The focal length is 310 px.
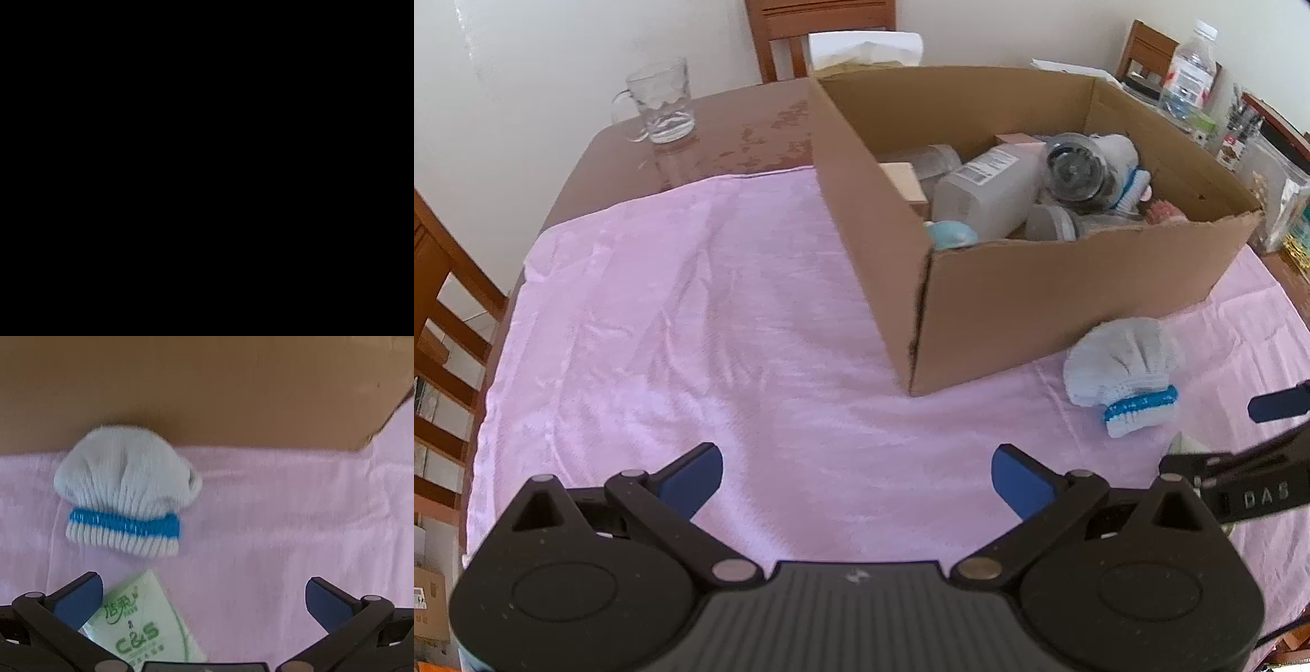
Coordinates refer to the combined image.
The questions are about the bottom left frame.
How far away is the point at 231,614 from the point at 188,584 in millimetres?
28

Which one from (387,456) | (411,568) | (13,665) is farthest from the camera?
(387,456)

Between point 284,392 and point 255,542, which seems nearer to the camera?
point 284,392

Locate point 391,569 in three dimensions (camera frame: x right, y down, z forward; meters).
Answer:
(0.115, 0.041, 0.170)

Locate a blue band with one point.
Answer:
(124, 523)

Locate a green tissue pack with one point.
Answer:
(143, 625)

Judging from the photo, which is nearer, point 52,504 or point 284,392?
point 284,392

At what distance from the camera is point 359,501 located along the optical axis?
18.7 centimetres

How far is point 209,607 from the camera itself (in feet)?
0.526

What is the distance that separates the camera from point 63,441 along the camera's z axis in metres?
0.181

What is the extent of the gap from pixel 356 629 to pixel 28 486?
0.198m

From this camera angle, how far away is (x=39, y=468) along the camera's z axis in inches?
7.43

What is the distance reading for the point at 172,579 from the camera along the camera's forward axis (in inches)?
6.51

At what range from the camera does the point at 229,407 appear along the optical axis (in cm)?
15.5

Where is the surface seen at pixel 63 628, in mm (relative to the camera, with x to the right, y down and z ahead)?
(-36, 31, 69)

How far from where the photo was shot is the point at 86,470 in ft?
0.496

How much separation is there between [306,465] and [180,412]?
0.089 metres

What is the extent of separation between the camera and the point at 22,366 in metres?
0.116

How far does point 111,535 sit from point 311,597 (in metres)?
0.099
